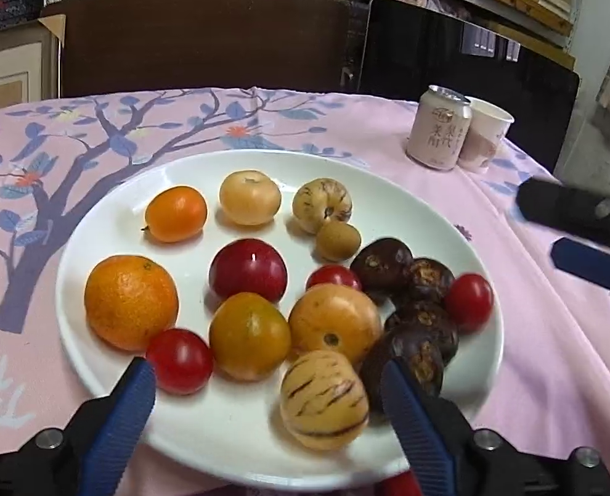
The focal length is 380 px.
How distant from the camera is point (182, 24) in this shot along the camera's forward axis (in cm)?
88.4

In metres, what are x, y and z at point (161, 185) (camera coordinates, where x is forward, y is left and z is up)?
(0.259, 0.103, 0.046)

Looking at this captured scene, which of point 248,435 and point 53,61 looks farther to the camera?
point 53,61

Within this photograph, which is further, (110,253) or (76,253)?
(110,253)

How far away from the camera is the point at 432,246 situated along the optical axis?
0.874 ft

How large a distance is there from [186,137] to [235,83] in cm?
73.9

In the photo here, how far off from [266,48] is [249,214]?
92.4cm

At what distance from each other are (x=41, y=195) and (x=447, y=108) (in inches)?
16.57

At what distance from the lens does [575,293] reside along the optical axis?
28.8cm

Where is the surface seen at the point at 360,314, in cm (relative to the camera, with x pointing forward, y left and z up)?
(17.2, -2.6, -3.0)

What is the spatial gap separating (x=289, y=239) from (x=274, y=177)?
0.07 m

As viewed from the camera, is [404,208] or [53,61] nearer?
[404,208]

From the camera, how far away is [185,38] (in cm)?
90.7

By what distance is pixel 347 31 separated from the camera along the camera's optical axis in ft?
3.33

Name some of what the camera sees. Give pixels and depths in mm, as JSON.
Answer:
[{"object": "paper cup", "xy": [485, 134], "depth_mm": 422}, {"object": "drink can", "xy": [438, 128], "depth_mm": 403}, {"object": "white plate", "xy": [482, 392], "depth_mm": 156}]

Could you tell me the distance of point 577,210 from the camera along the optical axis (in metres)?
0.11

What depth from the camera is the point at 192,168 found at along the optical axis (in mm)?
277

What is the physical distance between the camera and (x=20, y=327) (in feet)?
0.56
